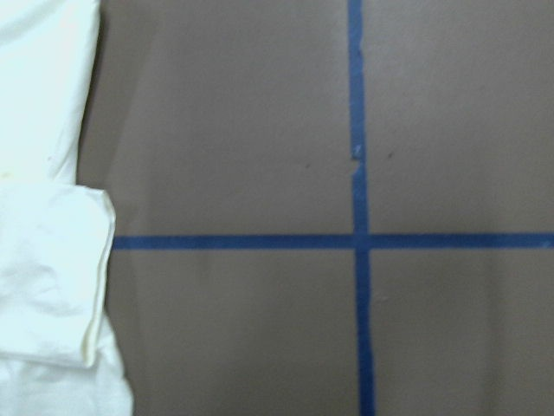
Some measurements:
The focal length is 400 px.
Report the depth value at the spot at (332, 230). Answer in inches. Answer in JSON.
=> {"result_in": 10.4}
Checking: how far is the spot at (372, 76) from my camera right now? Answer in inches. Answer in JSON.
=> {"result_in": 10.6}
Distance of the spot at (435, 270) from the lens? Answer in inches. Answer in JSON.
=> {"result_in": 10.0}
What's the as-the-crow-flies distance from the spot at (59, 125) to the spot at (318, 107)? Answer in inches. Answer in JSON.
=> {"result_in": 7.5}
